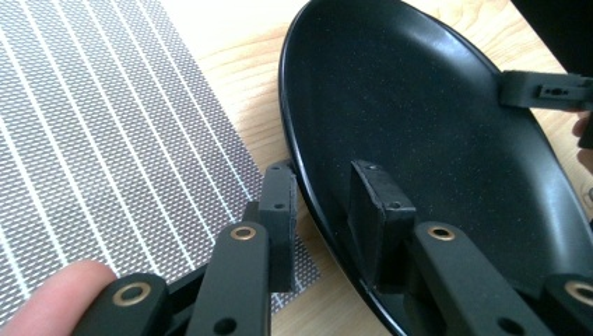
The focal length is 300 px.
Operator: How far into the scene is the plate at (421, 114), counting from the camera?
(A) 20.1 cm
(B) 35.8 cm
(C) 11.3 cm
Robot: (A)
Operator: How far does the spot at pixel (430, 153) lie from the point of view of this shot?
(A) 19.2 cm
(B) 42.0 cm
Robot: (A)
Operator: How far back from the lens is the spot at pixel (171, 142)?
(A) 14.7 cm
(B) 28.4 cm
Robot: (A)
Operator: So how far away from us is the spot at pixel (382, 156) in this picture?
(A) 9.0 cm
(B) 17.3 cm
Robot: (B)
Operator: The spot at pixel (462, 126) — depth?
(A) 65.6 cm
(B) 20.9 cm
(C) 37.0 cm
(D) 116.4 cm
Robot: (B)
